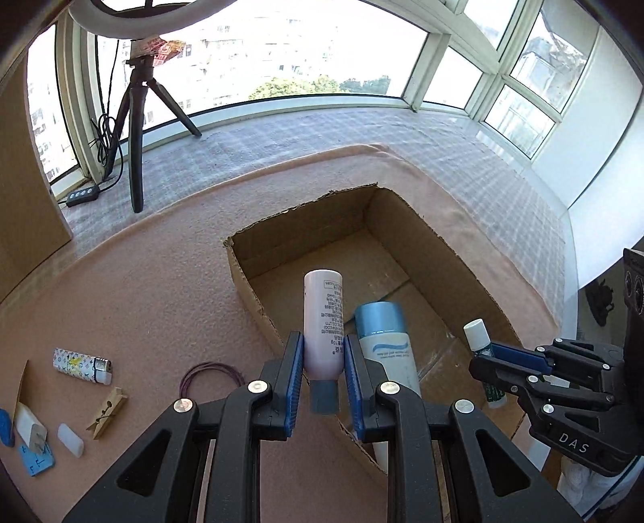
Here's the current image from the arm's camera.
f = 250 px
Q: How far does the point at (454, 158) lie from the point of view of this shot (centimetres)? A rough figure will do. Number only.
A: 51
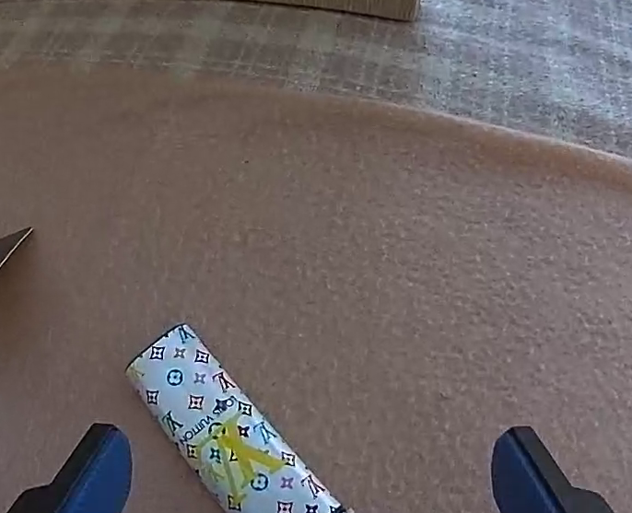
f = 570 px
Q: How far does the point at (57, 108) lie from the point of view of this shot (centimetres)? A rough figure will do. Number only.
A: 21
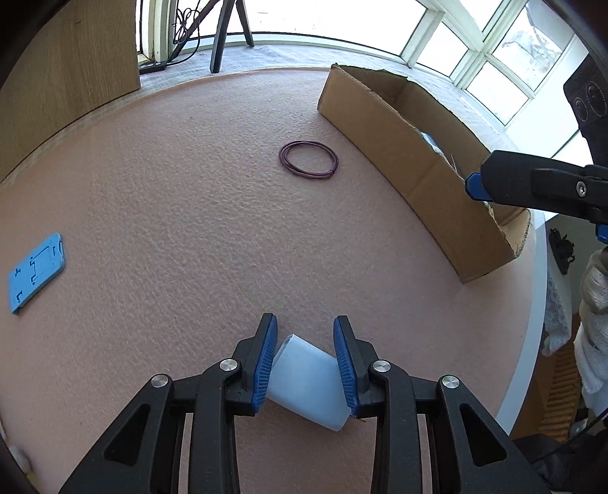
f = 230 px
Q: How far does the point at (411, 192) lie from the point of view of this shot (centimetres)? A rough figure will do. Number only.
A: 19
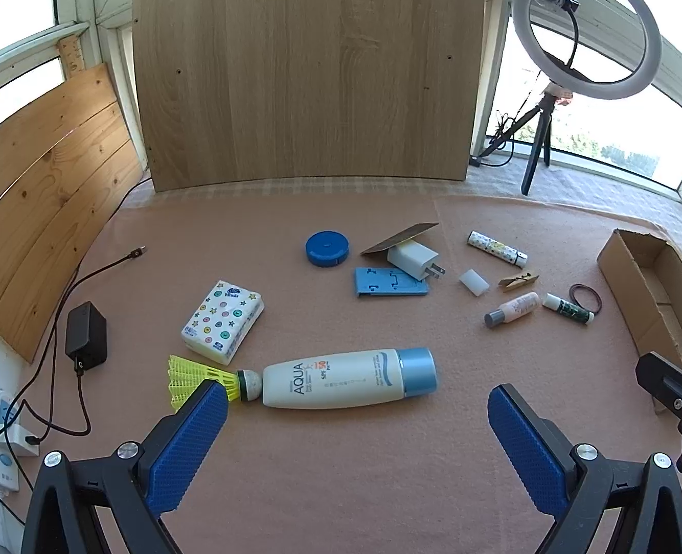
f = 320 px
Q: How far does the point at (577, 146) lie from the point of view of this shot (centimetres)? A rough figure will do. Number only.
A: 56
